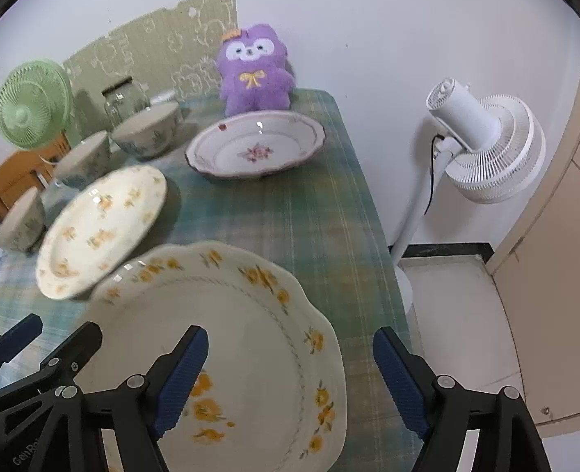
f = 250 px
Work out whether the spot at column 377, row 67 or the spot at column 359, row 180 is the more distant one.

the spot at column 377, row 67

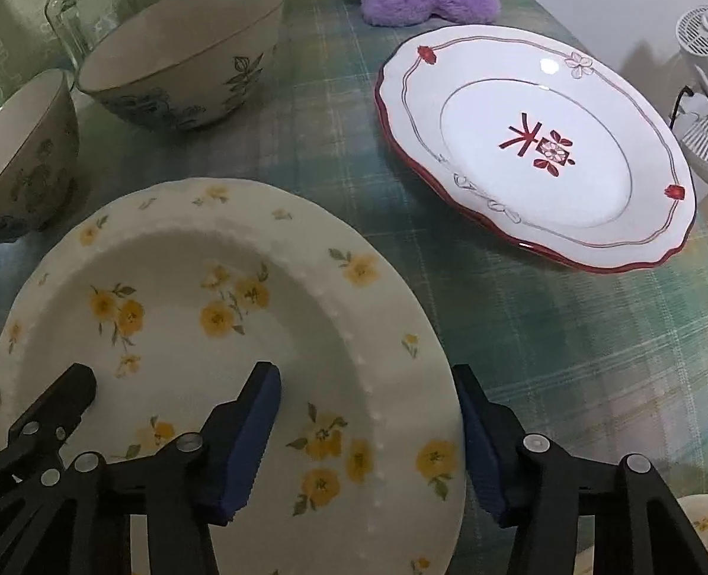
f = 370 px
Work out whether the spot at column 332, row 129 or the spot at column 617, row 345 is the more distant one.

the spot at column 332, row 129

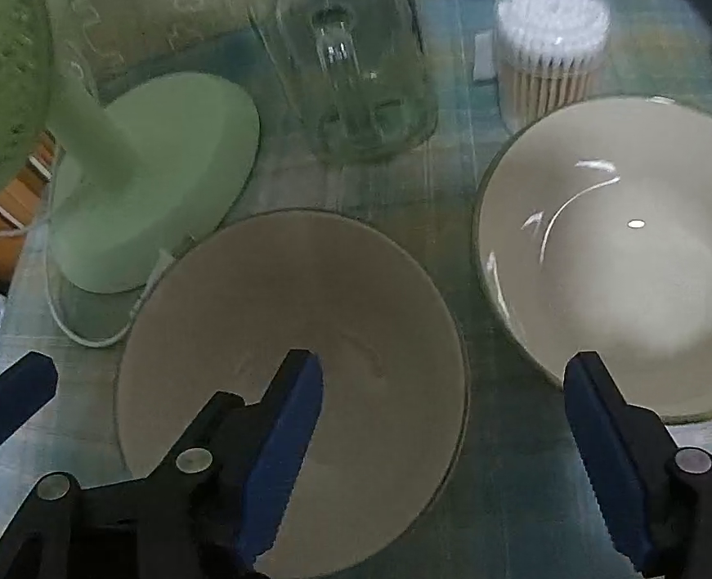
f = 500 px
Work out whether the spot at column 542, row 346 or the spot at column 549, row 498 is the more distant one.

the spot at column 549, row 498

